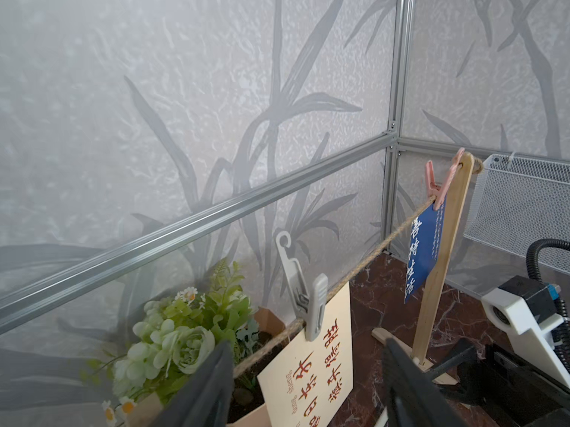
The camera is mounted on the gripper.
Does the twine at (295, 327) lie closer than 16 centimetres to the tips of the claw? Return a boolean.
True

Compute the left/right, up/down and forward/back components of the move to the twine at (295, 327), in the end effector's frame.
Left by 0.9 centimetres, down by 6.1 centimetres, forward by 6.0 centimetres

